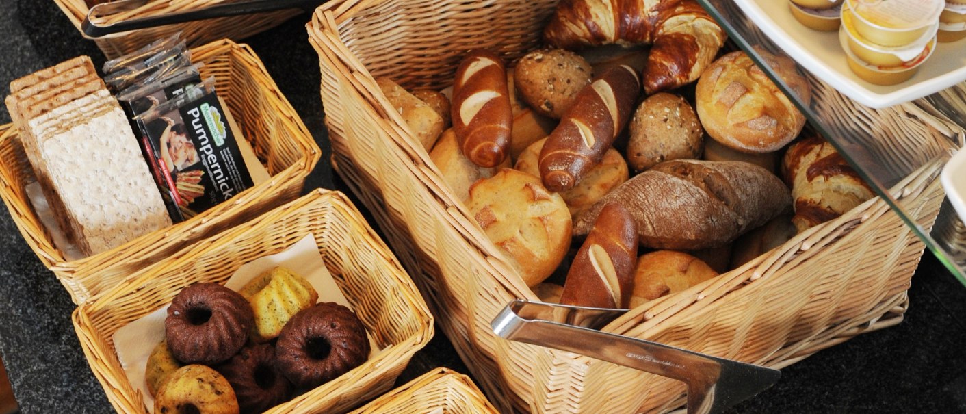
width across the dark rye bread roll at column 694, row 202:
6.1 centimeters.
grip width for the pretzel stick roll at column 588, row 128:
4.0 centimeters.
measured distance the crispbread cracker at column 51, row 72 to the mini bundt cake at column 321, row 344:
28.8 centimeters.
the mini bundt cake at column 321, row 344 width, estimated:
6.5 centimeters.
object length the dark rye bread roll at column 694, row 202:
15.1 centimeters.
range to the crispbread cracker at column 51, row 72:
97.5 centimeters.
